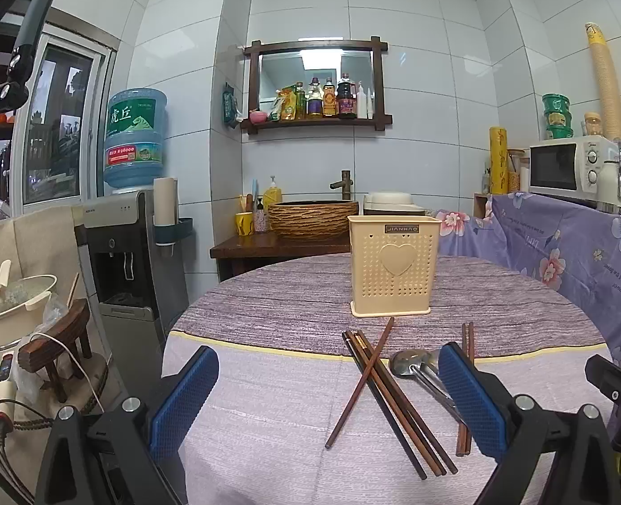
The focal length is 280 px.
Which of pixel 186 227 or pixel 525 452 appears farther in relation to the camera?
pixel 186 227

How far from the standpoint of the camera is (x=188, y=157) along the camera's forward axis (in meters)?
1.011

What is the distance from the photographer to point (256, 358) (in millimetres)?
328

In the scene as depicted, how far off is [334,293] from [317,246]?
46.2 cm

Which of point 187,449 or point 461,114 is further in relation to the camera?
point 461,114

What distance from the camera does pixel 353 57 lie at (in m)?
1.228

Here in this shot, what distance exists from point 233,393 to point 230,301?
26.2 cm

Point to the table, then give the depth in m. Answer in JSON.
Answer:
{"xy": [284, 457], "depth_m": 0.179}

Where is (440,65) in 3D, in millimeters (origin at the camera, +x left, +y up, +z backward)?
(-716, 1090, -1180)

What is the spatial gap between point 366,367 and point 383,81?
1.466m

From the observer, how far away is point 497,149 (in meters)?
1.072

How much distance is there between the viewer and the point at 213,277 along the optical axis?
1.117m

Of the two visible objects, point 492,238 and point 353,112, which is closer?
point 492,238

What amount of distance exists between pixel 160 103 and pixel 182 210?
463mm

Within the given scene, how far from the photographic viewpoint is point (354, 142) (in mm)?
1336

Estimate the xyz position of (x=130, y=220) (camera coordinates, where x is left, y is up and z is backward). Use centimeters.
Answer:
(61.4, 11.5, -78.5)

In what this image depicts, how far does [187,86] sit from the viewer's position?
0.940m

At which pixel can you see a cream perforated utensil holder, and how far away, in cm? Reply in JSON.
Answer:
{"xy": [393, 266], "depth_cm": 40.3}

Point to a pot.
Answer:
[14,307]

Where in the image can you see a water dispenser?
[121, 252]

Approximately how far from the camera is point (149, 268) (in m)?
0.856
